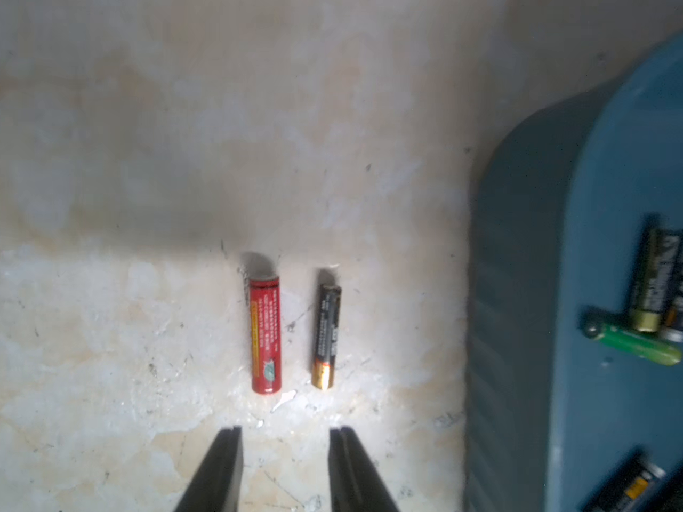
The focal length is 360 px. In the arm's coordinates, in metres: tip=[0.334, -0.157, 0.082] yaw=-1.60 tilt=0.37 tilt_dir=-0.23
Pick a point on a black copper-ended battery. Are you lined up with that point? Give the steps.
Black copper-ended battery: pixel (323, 370)
Where the gripper would land: (284, 352)
Offset right in the image ≈ 0.017 m
Offset up in the image ≈ -0.008 m
Image right, in the arm's axes = (cos(yaw), sin(yaw)) = (cos(-1.60), sin(-1.60)) = (-0.029, -1.000)
Image up, in the arm's axes = (-sin(yaw), cos(yaw)) = (1.000, -0.029)
Move = offset right × image right + offset up × image up = 0.017 × (-0.029, -1.000) + (-0.008) × (1.000, -0.029) = (-0.008, -0.017) m
Target = tip + move = (0.334, -0.157) + (-0.008, -0.017) = (0.326, -0.174) m
Distance to move = √((-0.008)² + (-0.017)²) = 0.019 m
Lined up (within 0.02 m)? 0.019 < 0.02, so yes
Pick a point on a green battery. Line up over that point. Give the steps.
Green battery: pixel (601, 328)
Where the gripper would land: (284, 352)
Offset right in the image ≈ 0.142 m
Offset up in the image ≈ 0.008 m
Image right, in the arm's axes = (cos(yaw), sin(yaw)) = (cos(-1.60), sin(-1.60)) = (-0.029, -1.000)
Image up, in the arm's axes = (-sin(yaw), cos(yaw)) = (1.000, -0.029)
Move = offset right × image right + offset up × image up = 0.142 × (-0.029, -1.000) + 0.008 × (1.000, -0.029) = (0.004, -0.142) m
Target = tip + move = (0.334, -0.157) + (0.004, -0.142) = (0.338, -0.299) m
Distance to move = √(0.004² + (-0.142)²) = 0.142 m
Lined up to begin with (within 0.02 m)? 0.142 ≥ 0.02, so no
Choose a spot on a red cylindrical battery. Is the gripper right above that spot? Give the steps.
Red cylindrical battery: pixel (263, 288)
Where the gripper would land: (284, 352)
Offset right in the image ≈ -0.009 m
Offset up in the image ≈ 0.028 m
Image right, in the arm's axes = (cos(yaw), sin(yaw)) = (cos(-1.60), sin(-1.60)) = (-0.029, -1.000)
Image up, in the arm's axes = (-sin(yaw), cos(yaw)) = (1.000, -0.029)
Move = offset right × image right + offset up × image up = -0.009 × (-0.029, -1.000) + 0.028 × (1.000, -0.029) = (0.028, 0.008) m
Target = tip + move = (0.334, -0.157) + (0.028, 0.008) = (0.362, -0.149) m
Distance to move = √(0.028² + 0.008²) = 0.029 m
Lined up (within 0.02 m)? 0.029 ≥ 0.02, so no
